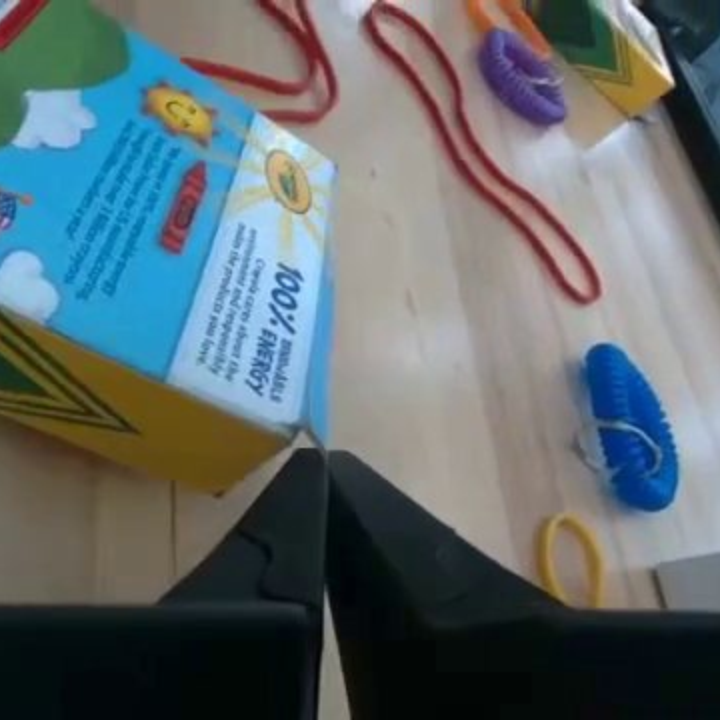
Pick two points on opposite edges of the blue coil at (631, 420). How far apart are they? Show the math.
True span: about 5.7 cm
Opposite edges: (612, 345), (655, 511)
Span in pixels = sqrt((655 - 612)^2 + (511 - 345)^2) = 171 px
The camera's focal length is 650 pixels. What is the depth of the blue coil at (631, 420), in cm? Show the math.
Distance from the camera = focal length * true span / span in pixels = 650 * 5.7 / 171 = 21.7 cm
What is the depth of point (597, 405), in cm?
21.0
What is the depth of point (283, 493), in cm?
8.5
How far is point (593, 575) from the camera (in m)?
0.180
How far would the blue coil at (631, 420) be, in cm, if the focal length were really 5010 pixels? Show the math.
Distance from the camera = focal length * true span / span in pixels = 5010 * 5.7 / 171 = 167.0 cm
